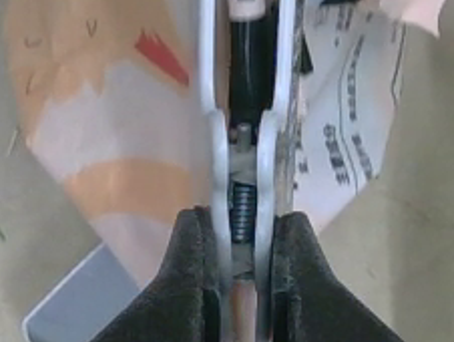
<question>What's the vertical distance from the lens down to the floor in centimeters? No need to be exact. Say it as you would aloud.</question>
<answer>Thirty-one centimetres</answer>
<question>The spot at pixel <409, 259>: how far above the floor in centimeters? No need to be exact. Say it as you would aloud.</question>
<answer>Zero centimetres</answer>
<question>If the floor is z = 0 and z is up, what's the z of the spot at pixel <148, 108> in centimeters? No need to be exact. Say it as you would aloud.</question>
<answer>Twelve centimetres</answer>
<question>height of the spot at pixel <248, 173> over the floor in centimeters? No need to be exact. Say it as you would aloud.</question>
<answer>Seventeen centimetres</answer>
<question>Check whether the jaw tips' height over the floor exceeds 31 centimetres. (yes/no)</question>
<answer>No</answer>
